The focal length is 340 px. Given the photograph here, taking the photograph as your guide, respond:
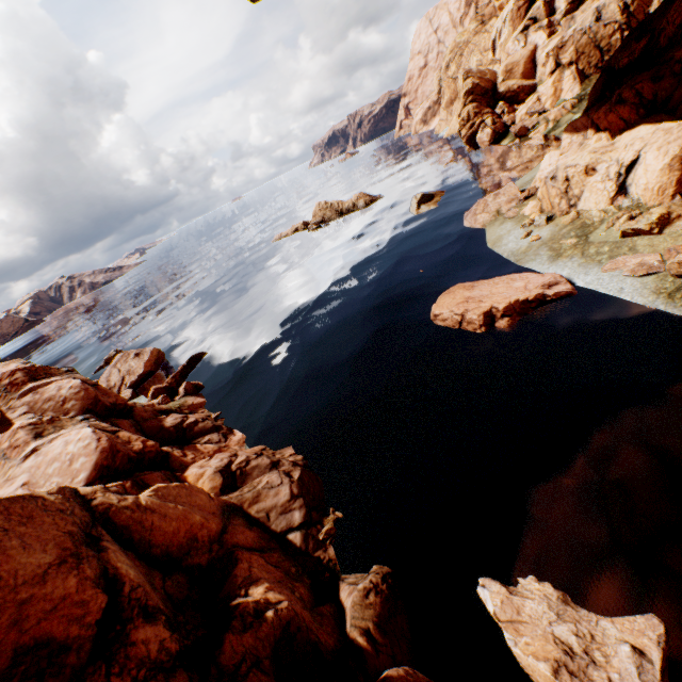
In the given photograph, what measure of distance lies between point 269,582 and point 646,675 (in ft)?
19.8

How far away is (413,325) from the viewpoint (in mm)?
15828

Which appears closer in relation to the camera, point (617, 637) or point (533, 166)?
point (617, 637)

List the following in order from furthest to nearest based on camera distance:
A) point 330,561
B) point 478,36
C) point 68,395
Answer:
point 478,36
point 68,395
point 330,561

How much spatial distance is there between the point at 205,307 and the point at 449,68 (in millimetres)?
72850

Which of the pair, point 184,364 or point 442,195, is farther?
point 442,195

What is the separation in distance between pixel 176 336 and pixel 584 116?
1296 inches

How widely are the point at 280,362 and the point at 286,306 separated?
26.0 feet

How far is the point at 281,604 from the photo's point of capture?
5832mm

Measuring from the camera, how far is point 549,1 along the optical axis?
123 feet

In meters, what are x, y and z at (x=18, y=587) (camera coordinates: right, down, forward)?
(-3.85, 2.95, 4.07)

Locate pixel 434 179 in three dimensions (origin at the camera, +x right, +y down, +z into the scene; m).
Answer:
(10.70, -18.52, 39.12)

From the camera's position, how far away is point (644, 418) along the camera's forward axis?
26.7 ft

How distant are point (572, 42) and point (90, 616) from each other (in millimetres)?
50826

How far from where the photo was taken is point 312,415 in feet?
44.6

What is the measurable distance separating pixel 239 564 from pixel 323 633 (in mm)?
2070

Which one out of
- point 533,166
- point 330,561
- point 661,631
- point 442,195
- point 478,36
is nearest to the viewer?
point 661,631

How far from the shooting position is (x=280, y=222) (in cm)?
6612

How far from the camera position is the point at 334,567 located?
8.31m

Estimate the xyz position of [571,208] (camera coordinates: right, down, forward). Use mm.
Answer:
(10735, -6173, 15867)

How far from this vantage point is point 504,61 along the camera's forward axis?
1631 inches

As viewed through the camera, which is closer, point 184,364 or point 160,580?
point 160,580

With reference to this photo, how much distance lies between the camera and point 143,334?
38.2 meters
